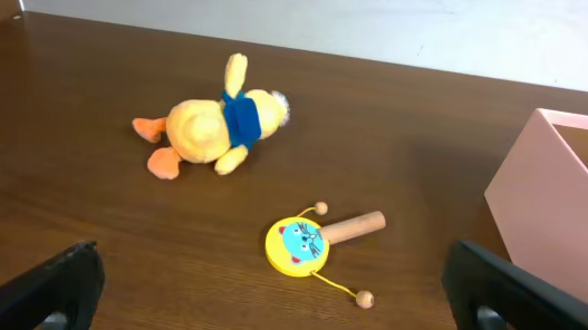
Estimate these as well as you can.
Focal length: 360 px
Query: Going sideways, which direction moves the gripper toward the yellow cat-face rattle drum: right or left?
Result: right
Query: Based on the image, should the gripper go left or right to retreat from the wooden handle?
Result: left
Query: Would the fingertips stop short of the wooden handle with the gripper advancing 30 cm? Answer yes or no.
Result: no
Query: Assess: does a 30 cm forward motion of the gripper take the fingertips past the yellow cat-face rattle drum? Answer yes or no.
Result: yes
